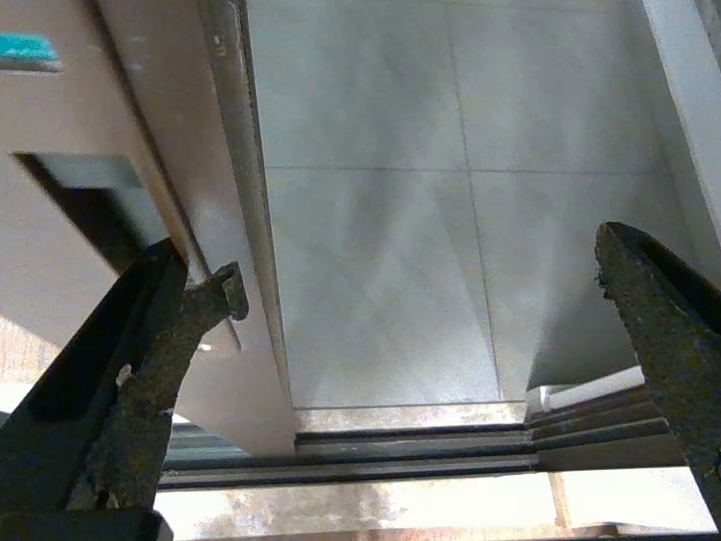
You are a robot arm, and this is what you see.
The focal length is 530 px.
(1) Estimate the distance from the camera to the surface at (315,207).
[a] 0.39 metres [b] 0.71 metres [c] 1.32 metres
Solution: [c] 1.32 metres
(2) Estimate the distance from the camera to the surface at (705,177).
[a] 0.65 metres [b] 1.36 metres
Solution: [b] 1.36 metres
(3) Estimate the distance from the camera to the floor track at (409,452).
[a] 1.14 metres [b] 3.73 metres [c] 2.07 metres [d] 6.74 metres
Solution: [a] 1.14 metres
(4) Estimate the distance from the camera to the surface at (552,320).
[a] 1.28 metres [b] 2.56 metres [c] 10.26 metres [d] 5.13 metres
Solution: [a] 1.28 metres
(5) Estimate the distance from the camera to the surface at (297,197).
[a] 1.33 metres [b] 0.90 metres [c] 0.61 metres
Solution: [a] 1.33 metres
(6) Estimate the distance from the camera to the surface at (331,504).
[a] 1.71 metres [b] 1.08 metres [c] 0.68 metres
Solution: [b] 1.08 metres
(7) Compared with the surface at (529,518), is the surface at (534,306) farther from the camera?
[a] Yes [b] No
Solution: [a] Yes
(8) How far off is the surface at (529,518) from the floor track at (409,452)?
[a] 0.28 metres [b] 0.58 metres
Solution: [a] 0.28 metres
